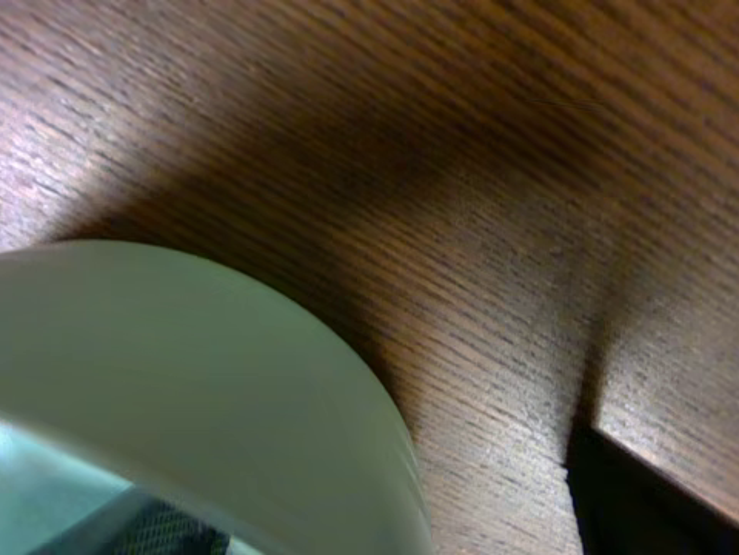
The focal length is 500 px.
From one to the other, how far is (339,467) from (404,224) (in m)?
0.04

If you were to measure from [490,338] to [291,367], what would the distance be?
0.04 metres

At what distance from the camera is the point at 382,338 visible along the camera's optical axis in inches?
3.63

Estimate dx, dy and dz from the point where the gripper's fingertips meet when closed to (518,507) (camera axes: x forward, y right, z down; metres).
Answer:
(0.012, 0.026, 0.017)

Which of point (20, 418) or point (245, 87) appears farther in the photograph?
point (245, 87)

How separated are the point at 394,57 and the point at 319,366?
4.5cm

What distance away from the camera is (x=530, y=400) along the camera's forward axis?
3.65 inches

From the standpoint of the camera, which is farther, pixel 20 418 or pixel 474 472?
pixel 474 472

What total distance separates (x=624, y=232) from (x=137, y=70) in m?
0.08

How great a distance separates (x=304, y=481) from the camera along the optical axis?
0.181 ft

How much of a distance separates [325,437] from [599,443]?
48mm

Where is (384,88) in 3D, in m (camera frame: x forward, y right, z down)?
(0.071, 0.002, -0.027)

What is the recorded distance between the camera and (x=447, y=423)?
9.9 centimetres

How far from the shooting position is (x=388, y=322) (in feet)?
0.30

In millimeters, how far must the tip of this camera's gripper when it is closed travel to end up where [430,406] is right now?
11

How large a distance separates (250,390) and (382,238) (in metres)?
0.03

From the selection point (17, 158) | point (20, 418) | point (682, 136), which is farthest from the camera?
point (17, 158)

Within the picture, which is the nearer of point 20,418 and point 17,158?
point 20,418

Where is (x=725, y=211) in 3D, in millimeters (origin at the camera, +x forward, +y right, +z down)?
(70, 53, -10)

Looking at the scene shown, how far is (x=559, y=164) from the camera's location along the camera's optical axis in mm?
71

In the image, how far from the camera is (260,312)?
76mm

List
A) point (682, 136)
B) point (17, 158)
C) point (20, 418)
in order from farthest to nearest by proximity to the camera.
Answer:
point (17, 158), point (682, 136), point (20, 418)

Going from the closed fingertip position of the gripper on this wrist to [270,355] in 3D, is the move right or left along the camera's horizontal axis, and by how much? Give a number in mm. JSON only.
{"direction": "left", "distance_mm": 20}

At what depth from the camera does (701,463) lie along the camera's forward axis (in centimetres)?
9.3

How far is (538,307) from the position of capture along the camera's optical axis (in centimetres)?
8.3

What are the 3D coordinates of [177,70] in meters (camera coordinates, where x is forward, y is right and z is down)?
(0.076, -0.028, -0.031)
